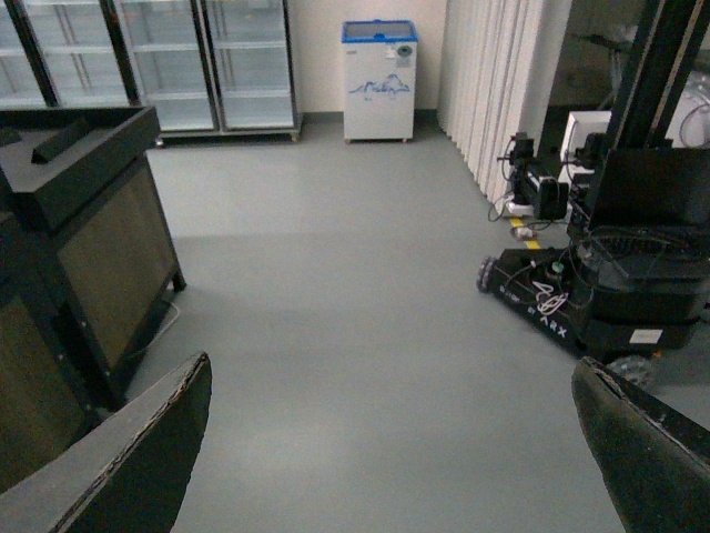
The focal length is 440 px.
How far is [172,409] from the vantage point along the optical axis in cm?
8.0

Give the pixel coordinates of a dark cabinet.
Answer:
(101, 244)

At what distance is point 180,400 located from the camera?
0.083 m

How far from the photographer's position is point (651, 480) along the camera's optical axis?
77mm

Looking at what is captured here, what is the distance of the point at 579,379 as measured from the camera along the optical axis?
98 millimetres

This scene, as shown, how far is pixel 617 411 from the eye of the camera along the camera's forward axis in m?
0.084

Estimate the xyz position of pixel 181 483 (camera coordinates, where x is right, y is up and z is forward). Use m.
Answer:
(-0.034, -0.042, 0.086)

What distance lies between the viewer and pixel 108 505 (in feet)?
0.214

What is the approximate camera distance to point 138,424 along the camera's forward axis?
0.074m

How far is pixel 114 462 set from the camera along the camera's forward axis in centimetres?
6.6

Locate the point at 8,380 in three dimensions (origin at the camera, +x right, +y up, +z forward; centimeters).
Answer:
(-67.7, -21.2, 85.3)

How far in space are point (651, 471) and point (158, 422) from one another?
0.285 feet
